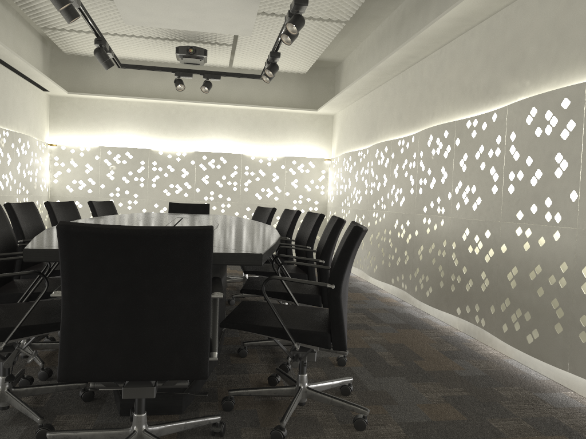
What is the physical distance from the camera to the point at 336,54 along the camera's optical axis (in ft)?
20.9

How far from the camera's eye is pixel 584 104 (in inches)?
88.5

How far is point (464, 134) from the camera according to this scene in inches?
130

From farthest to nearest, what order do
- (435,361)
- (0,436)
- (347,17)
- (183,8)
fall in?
(347,17) → (183,8) → (435,361) → (0,436)

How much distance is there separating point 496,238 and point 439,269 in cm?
75

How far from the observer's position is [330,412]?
2.01 metres

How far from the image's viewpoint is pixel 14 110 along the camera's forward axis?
5.27m

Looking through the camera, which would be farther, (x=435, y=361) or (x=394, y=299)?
(x=394, y=299)

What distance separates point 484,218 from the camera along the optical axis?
2988 mm

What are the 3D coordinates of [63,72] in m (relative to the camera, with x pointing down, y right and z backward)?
(-1.87, -2.91, -6.45)

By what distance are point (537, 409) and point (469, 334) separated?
1168mm

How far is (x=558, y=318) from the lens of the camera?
2.36 metres

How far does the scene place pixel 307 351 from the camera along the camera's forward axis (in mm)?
1903

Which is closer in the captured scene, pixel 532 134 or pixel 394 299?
pixel 532 134

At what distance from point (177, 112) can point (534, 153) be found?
5079 mm

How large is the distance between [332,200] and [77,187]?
331 cm

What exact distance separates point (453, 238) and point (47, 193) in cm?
502

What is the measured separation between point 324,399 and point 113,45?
5.11m

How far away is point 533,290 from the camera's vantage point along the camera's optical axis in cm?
255

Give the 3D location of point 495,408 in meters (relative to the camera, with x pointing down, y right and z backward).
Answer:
(0.79, 0.84, -2.11)

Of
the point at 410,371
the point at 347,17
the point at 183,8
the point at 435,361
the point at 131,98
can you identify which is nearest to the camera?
the point at 410,371

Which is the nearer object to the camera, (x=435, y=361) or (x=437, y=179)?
(x=435, y=361)

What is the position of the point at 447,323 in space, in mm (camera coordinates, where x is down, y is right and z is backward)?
(736, 1091, -3578)
